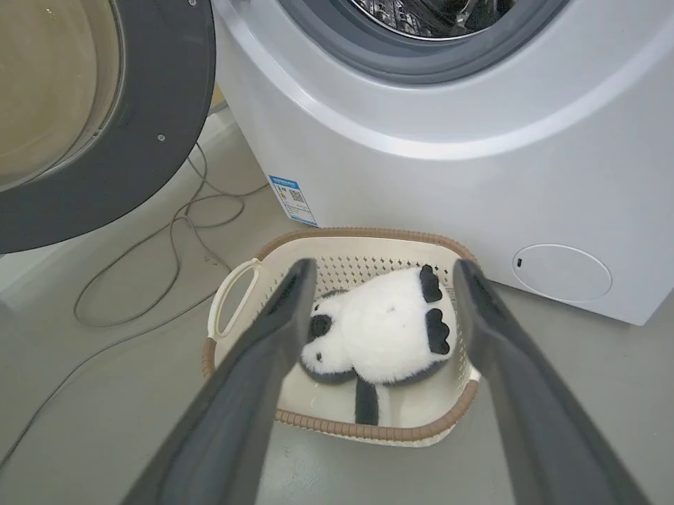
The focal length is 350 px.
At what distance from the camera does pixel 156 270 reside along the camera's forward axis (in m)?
0.78

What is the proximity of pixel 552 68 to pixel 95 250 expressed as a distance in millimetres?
1008

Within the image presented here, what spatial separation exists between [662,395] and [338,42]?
0.56 m

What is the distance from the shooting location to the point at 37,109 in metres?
0.36

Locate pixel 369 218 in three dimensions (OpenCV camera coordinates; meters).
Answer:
(0.053, -0.056, 0.552)

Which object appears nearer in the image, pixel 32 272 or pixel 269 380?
pixel 269 380

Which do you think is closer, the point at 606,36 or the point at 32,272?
the point at 606,36

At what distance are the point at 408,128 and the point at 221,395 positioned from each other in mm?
387

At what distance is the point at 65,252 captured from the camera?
92.8 cm

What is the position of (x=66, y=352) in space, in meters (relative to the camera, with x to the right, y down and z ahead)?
(-0.504, 0.187, 0.689)

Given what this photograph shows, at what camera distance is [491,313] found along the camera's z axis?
0.08m

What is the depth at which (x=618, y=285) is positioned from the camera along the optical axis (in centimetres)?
36.5

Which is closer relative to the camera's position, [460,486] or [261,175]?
[460,486]

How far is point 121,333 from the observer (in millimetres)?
681

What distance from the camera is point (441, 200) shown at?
430 millimetres

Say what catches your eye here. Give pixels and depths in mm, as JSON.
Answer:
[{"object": "machine", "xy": [491, 140], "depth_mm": 340}, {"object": "door", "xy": [161, 140], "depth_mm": 445}]

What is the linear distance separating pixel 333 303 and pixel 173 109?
1.001ft

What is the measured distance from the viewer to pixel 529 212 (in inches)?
14.31
